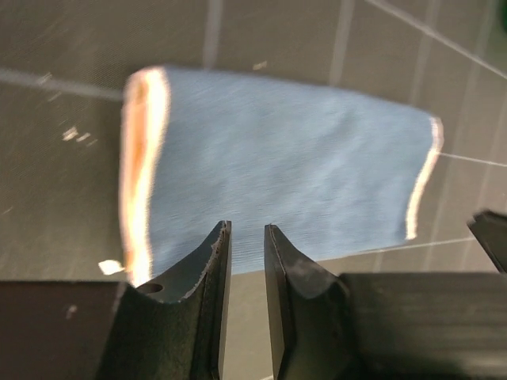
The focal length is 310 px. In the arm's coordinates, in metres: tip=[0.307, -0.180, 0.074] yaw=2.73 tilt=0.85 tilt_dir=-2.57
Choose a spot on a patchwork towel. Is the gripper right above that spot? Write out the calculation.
Patchwork towel: pixel (329, 164)
Going straight down, the gripper lands at: (204, 208)
Offset right in the picture ≈ 0.105 m
Offset up in the picture ≈ 0.020 m
Picture right, in the arm's axes = (cos(yaw), sin(yaw)) = (cos(2.73), sin(2.73)) = (-0.916, 0.400)
Picture up, in the arm's axes = (-sin(yaw), cos(yaw)) = (-0.400, -0.916)
Move = offset right × picture right + offset up × picture up = 0.105 × (-0.916, 0.400) + 0.020 × (-0.400, -0.916) = (-0.104, 0.024) m
Target = tip + move = (0.307, -0.180) + (-0.104, 0.024) = (0.203, -0.156) m
Distance to move = √((-0.104)² + 0.024²) = 0.107 m
Lined up (within 0.02 m)? 0.107 ≥ 0.02, so no
